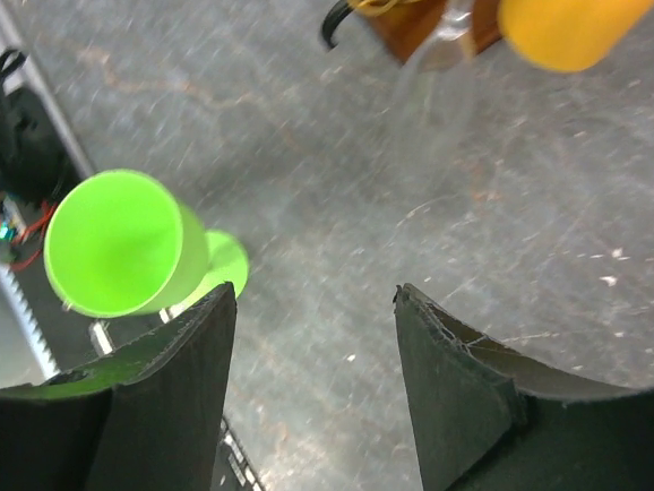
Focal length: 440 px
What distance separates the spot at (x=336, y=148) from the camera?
16.5 inches
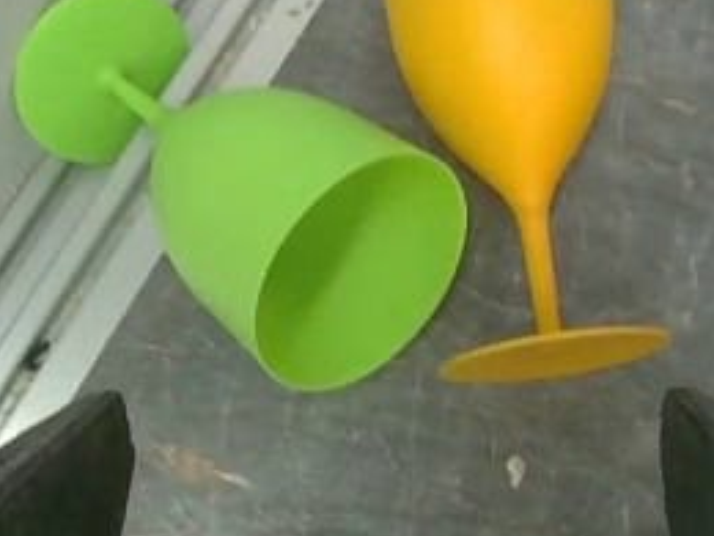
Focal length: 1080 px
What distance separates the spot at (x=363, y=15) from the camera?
16.7 inches
